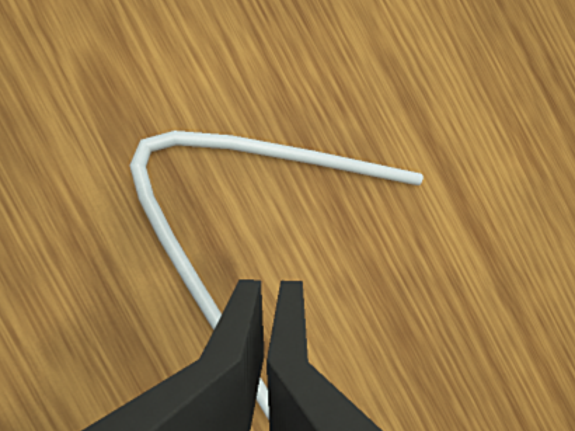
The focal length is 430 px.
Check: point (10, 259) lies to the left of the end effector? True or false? True
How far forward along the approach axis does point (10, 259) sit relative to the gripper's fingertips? 84mm
